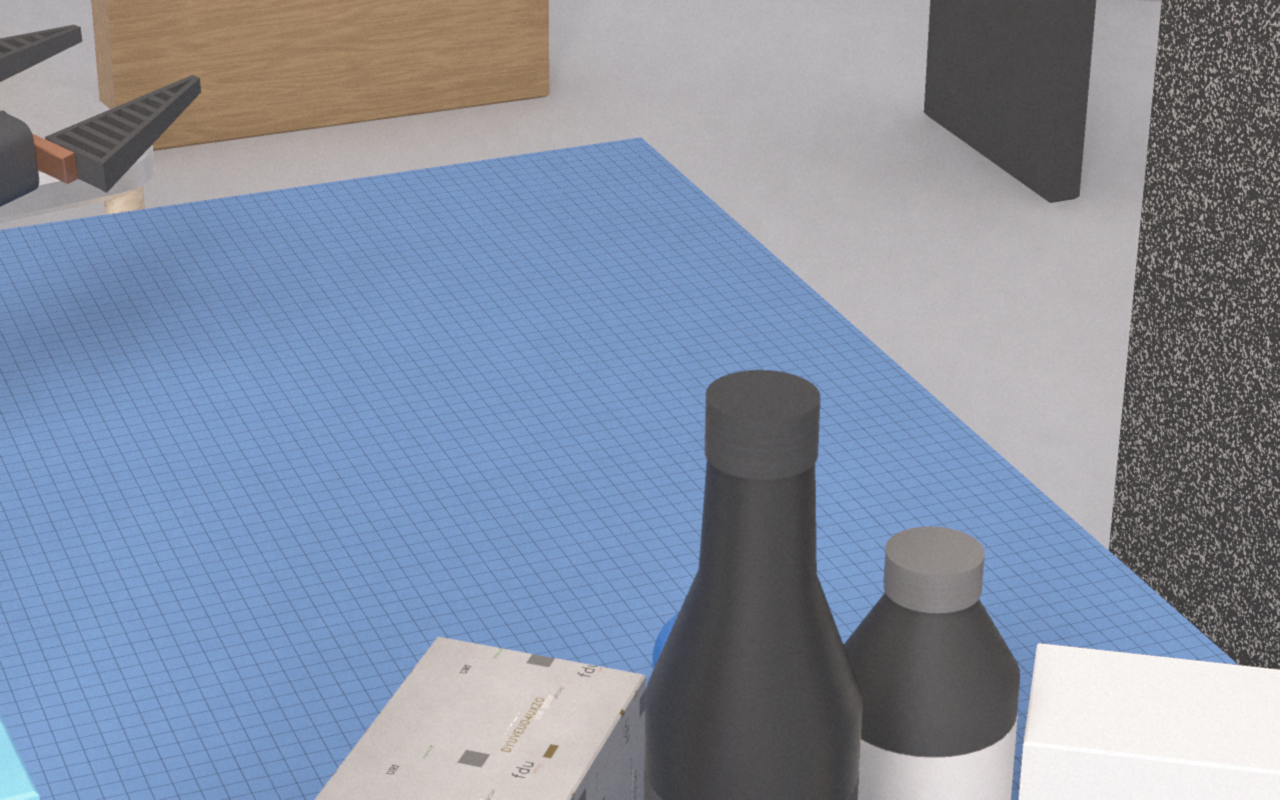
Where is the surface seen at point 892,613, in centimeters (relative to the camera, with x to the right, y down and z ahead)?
(7.6, 6.5, 84.1)

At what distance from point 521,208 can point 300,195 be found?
0.12 m

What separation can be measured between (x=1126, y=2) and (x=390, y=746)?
9.726ft

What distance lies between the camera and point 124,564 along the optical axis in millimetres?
1102

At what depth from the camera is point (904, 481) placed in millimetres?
1169

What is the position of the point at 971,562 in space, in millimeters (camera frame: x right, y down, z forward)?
(99, 49, 834)

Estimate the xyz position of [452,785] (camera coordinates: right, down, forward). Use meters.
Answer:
(-0.057, 0.118, 0.848)

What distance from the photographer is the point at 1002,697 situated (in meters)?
0.84

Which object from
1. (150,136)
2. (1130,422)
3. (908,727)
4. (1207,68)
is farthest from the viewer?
(1130,422)

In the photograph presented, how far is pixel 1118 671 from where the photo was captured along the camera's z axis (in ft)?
2.98

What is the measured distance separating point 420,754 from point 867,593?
27.5 cm

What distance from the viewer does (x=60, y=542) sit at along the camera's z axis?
3.665 feet

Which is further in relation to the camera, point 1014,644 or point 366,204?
point 366,204

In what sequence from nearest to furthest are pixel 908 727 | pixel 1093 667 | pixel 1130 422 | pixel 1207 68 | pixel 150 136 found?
pixel 908 727
pixel 1093 667
pixel 150 136
pixel 1207 68
pixel 1130 422

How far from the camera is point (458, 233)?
1.40m

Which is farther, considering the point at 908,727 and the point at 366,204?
the point at 366,204

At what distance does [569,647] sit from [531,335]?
0.28 meters

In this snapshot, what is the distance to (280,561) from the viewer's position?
110.5 cm

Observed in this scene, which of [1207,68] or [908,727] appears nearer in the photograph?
[908,727]

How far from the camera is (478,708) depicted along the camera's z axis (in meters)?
0.89

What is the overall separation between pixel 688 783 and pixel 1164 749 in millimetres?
191

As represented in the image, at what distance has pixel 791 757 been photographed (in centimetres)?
74.1

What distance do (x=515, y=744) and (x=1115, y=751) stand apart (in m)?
0.19
